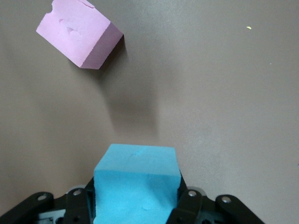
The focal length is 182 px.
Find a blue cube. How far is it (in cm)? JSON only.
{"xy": [136, 179], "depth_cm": 12.0}
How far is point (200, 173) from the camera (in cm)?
27.3
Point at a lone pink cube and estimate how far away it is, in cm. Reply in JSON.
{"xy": [77, 35], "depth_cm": 19.2}
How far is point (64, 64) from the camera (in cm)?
26.0
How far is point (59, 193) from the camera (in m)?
0.305
